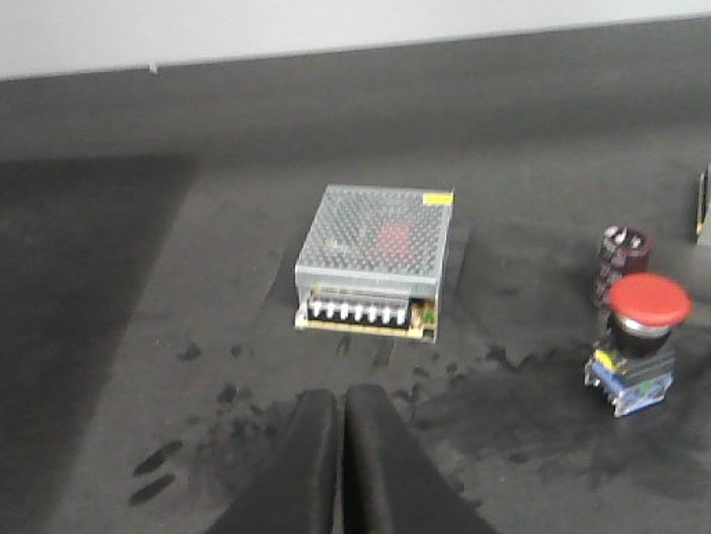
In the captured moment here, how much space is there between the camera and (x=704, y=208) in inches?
20.52

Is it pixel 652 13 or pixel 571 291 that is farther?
pixel 652 13

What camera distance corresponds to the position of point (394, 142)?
0.666 meters

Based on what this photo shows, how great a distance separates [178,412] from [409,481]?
351 mm

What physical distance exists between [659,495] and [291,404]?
20.4 centimetres

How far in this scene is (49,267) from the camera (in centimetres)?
53.8

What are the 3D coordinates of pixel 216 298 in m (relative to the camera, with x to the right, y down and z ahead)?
(-0.100, 0.023, 0.495)

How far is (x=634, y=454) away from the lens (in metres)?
0.376

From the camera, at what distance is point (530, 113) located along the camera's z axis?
698 mm

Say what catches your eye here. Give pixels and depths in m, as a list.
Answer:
- red switch (636, 341): 0.369 m

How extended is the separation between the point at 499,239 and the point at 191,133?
1.143 ft

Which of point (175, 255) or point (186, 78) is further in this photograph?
point (186, 78)

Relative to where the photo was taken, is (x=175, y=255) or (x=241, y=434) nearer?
(x=241, y=434)

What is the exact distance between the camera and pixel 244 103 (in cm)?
75.7

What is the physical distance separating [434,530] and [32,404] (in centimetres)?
41.1

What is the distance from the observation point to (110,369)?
0.445 m

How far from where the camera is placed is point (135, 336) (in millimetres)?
468

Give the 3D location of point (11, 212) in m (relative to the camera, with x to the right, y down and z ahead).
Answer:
(-0.304, -0.048, 0.604)
